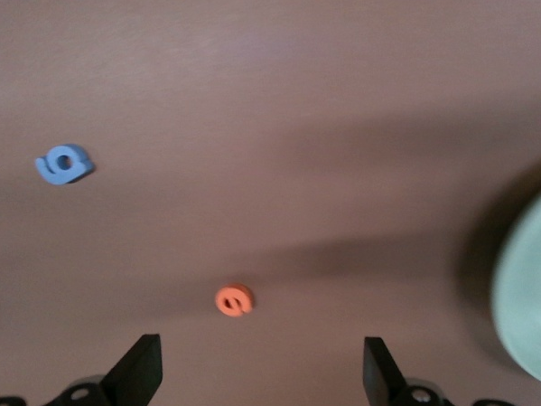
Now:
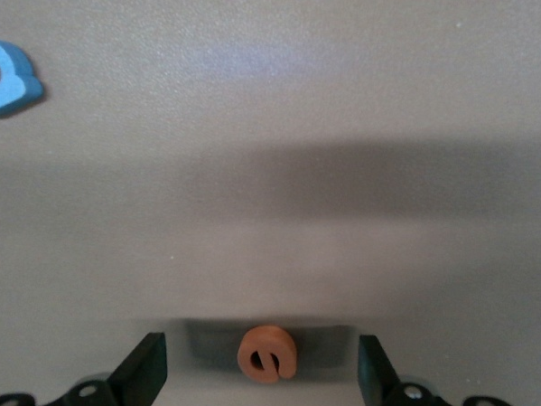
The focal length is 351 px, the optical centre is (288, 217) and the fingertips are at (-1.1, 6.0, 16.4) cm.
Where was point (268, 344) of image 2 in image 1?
[234, 294]
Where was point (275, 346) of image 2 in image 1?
[238, 295]
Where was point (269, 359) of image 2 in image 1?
[235, 302]
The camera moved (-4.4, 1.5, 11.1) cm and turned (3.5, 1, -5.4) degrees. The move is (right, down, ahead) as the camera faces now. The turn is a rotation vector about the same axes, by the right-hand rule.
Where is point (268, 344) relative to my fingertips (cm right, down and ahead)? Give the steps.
In image 1: (234, 294)
Lens distortion: small
With the camera's turn undone = (234, 294) rotated by (-3.5, -1, 5.4) degrees = (219, 311)
Shift in x = 219 - 268 = -49 px
Pixels from centre = 219 - 288 = -69 px
Depth = (focal length * move right - pixels from centre * move ahead) / shift = (351 * (-4.4) - (-69) * 11.1) / (-49) = (-1544.4 - (-765.9)) / (-49) = -778.5 / (-49) = 15.9 cm
Right of the camera = (x - centre x) * depth / focal length = (268 - 288) * 15.9 / 351 = -0.9 cm
Down from the camera = (y - centre y) * depth / focal length = (344 - 217) * 15.9 / 351 = 5.8 cm
From the fingertips = (right, down, depth) - fingertips = (-0.9, 5.8, 15.9) - (-1.1, 6.0, 16.4) = (0.2, -0.2, -0.5) cm
Between the fingers? yes
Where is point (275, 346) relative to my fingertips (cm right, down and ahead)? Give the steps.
In image 1: (238, 295)
Lens distortion: small
With the camera's turn undone = (238, 295) rotated by (-3.5, -1, 5.4) degrees = (223, 313)
Shift in x = 223 - 275 = -52 px
Pixels from centre = 223 - 288 = -65 px
Depth = (focal length * move right - pixels from centre * move ahead) / shift = (351 * (-4.4) - (-65) * 11.1) / (-52) = (-1544.4 - (-721.5)) / (-52) = -822.9 / (-52) = 15.8 cm
Right of the camera = (x - centre x) * depth / focal length = (275 - 288) * 15.8 / 351 = -0.6 cm
Down from the camera = (y - centre y) * depth / focal length = (346 - 217) * 15.8 / 351 = 5.8 cm
From the fingertips = (right, down, depth) - fingertips = (-0.6, 5.8, 15.8) - (-1.1, 6.0, 16.4) = (0.5, -0.2, -0.6) cm
Between the fingers? yes
